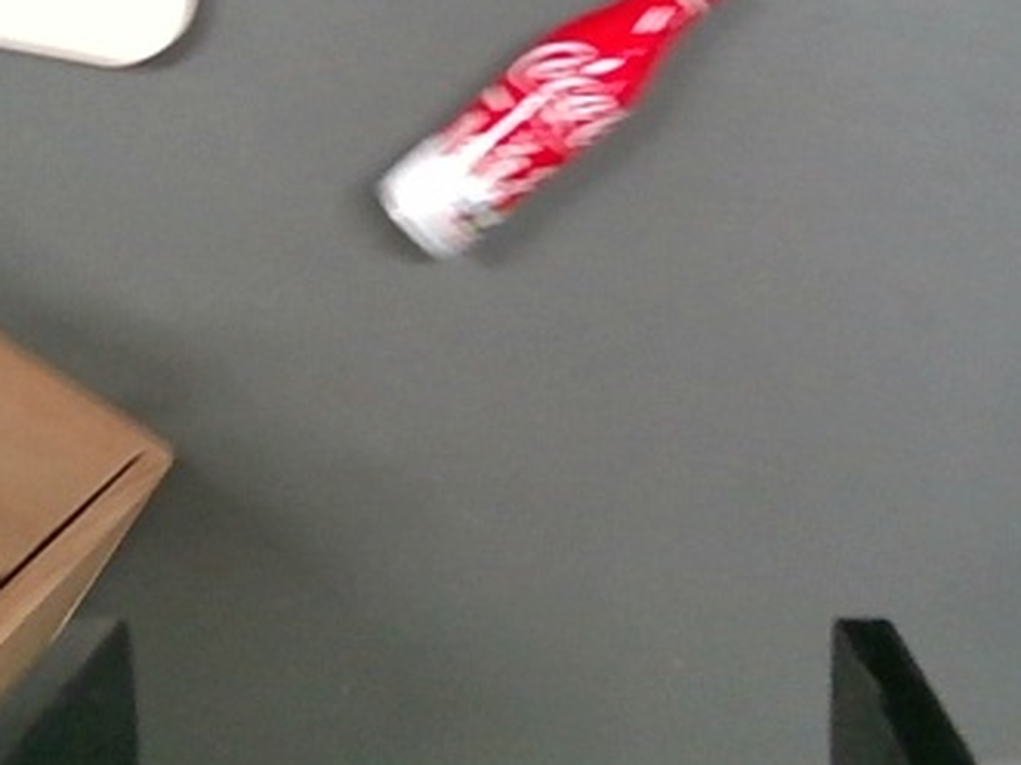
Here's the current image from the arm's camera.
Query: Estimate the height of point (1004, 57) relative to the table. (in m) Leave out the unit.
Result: 0.000
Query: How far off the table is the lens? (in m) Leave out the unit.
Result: 0.608
